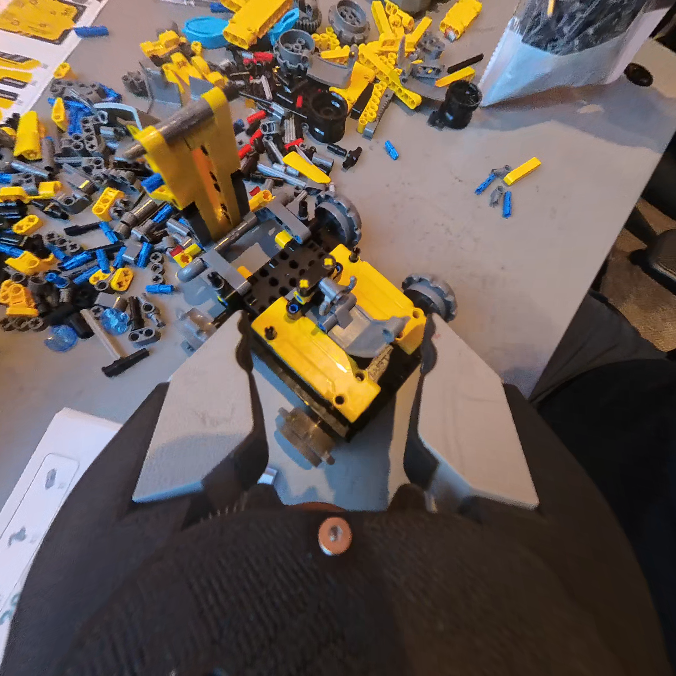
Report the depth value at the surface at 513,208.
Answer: 23.9 centimetres.
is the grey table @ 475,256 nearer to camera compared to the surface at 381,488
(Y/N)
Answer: N.
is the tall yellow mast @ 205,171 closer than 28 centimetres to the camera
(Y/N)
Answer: Y.
